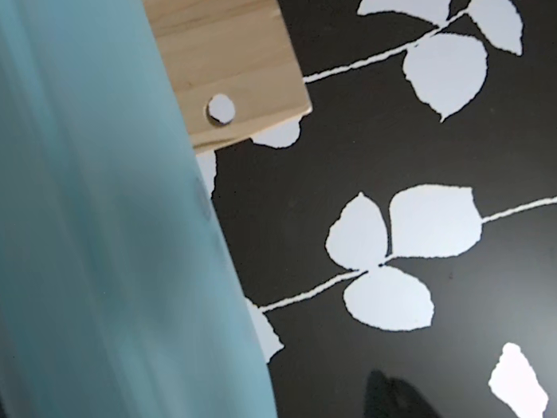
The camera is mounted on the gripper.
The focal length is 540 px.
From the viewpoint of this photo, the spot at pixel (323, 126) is 562 mm away.
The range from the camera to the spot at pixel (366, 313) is 604 mm.
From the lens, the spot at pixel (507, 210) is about 583 mm away.
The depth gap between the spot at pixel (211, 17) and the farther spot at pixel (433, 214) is 449 mm.
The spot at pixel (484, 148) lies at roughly 570 mm from the camera.
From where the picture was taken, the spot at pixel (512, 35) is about 546 mm away.
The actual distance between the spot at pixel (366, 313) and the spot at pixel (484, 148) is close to 197 mm.
